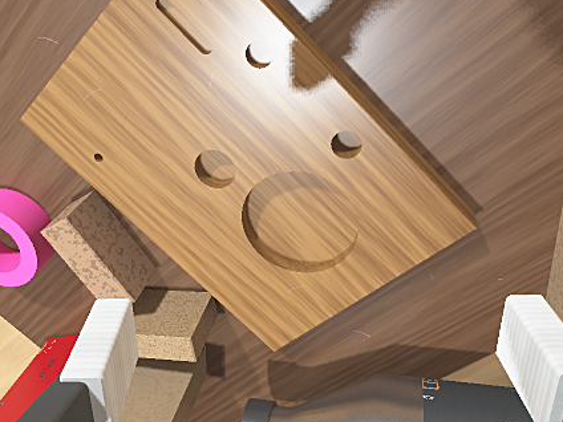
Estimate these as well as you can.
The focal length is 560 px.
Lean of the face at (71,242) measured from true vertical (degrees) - 90 deg
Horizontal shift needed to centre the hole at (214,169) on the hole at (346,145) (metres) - 0.06 m
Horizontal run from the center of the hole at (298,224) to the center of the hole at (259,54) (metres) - 0.08 m
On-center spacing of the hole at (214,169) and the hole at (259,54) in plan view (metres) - 0.06 m
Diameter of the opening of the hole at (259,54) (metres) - 0.01 m
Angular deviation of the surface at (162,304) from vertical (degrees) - 0 deg
